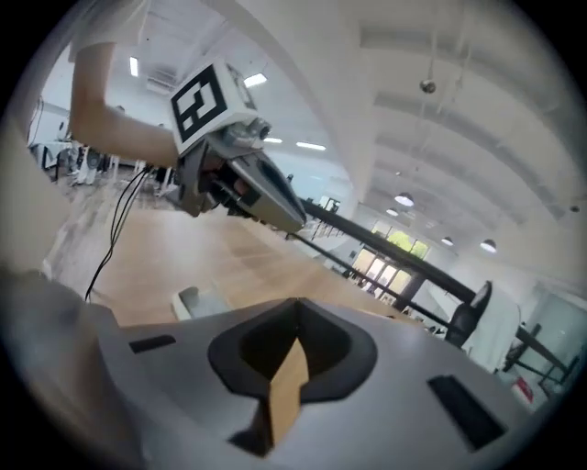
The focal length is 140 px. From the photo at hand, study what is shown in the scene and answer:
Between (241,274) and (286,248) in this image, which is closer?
(241,274)

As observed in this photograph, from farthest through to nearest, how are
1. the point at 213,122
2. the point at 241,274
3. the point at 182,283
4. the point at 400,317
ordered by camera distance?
the point at 400,317 → the point at 241,274 → the point at 182,283 → the point at 213,122

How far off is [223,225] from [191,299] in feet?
1.64

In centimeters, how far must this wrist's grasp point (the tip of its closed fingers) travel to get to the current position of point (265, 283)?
32.8

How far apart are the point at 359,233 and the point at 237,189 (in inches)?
29.03

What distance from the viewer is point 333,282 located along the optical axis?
0.58 m

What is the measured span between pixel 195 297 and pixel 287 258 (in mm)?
424

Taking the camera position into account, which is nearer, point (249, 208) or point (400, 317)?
point (249, 208)

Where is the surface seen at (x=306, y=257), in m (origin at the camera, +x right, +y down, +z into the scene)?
(0.053, 0.142, 0.731)

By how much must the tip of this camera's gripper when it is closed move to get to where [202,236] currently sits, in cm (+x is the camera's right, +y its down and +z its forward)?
(-36.8, -3.1, 37.9)

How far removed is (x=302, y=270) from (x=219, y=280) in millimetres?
338

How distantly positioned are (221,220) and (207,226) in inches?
5.30

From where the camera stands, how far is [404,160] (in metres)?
3.43

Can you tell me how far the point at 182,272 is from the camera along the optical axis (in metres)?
0.29

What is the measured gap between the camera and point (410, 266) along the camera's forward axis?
1.949ft

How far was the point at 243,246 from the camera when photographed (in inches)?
22.01

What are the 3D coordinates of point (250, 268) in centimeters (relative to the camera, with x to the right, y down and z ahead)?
(-15.4, 12.6, 44.2)

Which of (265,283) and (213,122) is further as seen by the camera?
(265,283)

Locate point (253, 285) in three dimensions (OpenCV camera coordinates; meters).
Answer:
(-0.124, 0.157, 0.371)

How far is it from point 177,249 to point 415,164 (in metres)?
5.38

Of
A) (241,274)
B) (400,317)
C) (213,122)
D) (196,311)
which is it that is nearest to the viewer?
(213,122)

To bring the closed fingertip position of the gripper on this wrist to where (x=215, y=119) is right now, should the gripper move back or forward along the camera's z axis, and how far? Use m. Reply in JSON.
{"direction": "back", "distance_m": 0.022}

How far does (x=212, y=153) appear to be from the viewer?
0.09 metres

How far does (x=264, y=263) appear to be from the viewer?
0.51m

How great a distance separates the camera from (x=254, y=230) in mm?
789

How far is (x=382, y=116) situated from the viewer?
8.133 feet

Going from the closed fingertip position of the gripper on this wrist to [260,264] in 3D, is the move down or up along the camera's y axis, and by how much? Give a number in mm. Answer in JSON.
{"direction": "down", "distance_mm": 70}
